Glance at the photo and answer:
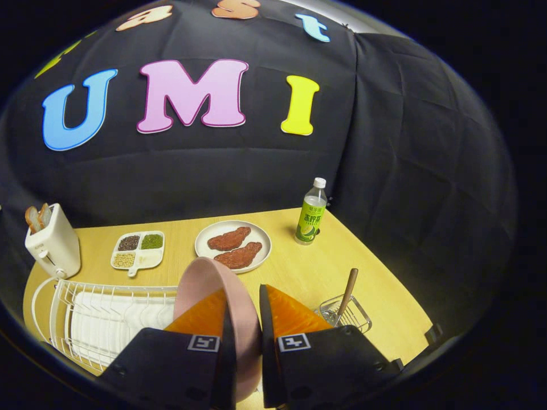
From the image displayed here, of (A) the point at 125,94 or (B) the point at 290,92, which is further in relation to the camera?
(B) the point at 290,92

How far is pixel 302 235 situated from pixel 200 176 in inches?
15.11

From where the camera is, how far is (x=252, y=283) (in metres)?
0.376

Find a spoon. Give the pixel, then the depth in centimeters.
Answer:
(348, 292), 25.2 centimeters

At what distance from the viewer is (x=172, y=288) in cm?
26.0

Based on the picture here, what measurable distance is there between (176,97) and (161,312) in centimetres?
63.3

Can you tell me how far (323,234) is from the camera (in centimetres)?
56.4

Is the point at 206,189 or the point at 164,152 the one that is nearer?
the point at 164,152

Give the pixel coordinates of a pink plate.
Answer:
(214, 285)

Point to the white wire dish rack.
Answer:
(108, 319)

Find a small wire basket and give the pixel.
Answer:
[345,315]

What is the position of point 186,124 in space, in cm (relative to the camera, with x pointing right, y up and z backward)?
(-25.0, 28.1, -46.7)

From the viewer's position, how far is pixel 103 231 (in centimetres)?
41.2

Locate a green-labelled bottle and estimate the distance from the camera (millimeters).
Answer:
[311,213], 463 millimeters

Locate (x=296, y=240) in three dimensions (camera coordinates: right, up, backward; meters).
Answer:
(0.068, -0.116, -0.523)

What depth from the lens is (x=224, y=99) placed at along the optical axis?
48.1cm

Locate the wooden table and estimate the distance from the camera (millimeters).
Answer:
(313,273), 423 millimeters

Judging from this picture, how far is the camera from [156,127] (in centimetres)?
42.4

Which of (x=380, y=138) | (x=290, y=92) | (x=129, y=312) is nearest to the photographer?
(x=129, y=312)

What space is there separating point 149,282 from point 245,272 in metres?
0.229

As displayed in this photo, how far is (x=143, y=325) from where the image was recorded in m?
0.211

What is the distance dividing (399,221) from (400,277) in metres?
0.355

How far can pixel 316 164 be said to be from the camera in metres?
0.806
